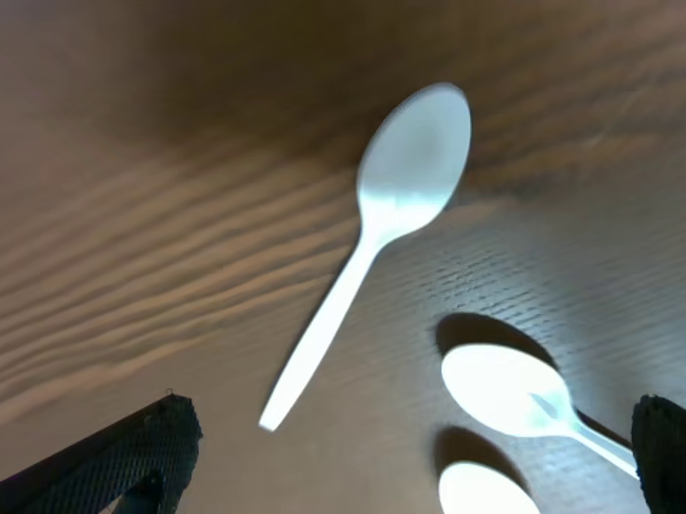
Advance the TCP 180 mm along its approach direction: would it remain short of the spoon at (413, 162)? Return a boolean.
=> false
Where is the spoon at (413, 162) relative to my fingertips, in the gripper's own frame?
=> right by 2 mm / up by 25 mm / forward by 112 mm
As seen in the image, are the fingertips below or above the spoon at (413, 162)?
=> below
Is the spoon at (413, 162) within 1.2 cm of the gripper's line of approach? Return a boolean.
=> false
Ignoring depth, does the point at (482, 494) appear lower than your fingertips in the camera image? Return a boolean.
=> true
